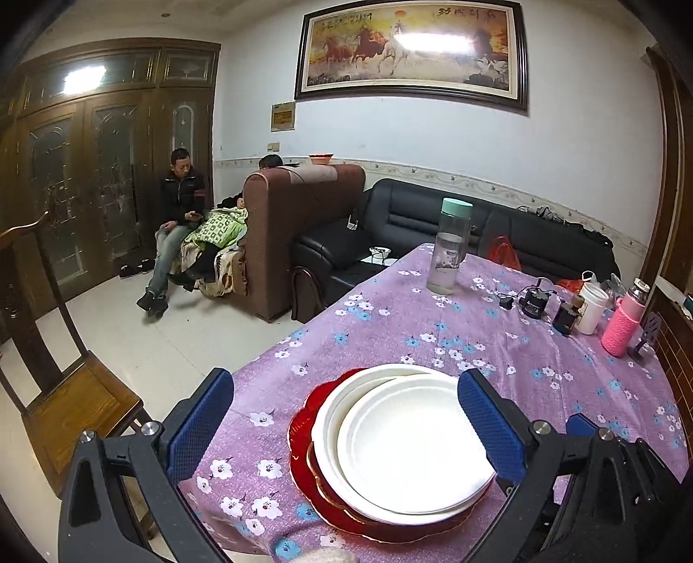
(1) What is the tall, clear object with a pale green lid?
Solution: It is a clear drink bottle.
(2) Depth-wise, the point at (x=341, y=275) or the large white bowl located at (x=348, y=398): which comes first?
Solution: the large white bowl located at (x=348, y=398)
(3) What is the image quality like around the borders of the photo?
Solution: Fisheye distortion with dark corners
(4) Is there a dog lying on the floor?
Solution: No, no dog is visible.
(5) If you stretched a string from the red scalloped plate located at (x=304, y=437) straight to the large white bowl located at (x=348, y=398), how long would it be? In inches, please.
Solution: ~2 in
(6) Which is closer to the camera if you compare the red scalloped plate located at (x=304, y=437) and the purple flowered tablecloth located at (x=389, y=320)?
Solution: the red scalloped plate
